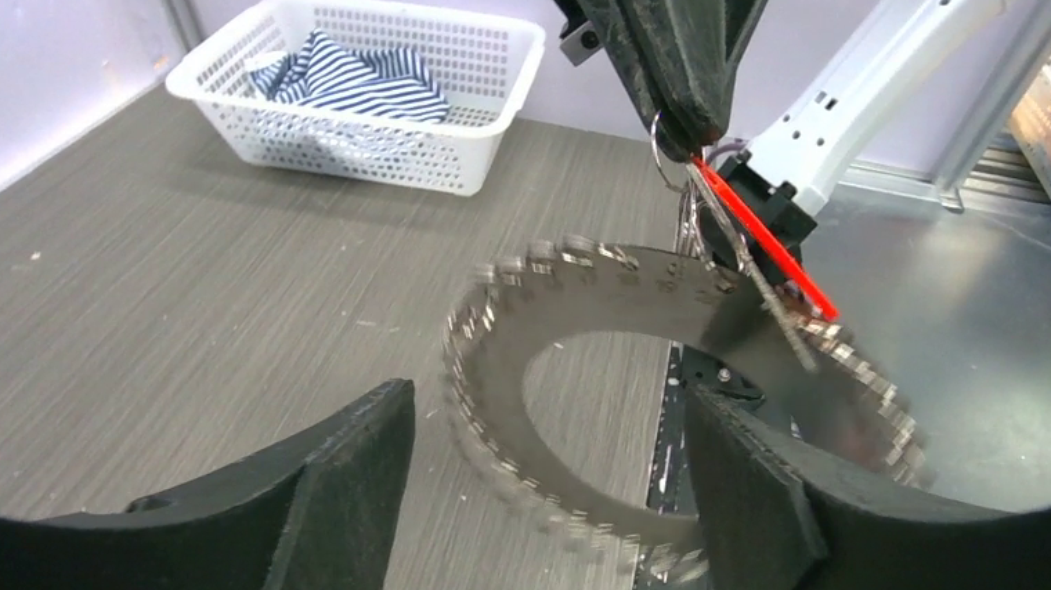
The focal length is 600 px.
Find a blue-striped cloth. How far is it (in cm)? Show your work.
Pixel: (375, 82)
Edges: (274, 62), (437, 85)
Size in the image = √((437 − 274)² + (85 − 62)²) = 165 px
Actual size ≈ 19.0 cm
Depth = focal length × actual size / size in the image = 600 × 19.0 / 165 = 69.1 cm
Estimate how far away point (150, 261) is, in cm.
56.1
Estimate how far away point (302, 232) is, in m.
0.600
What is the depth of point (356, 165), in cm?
63.1
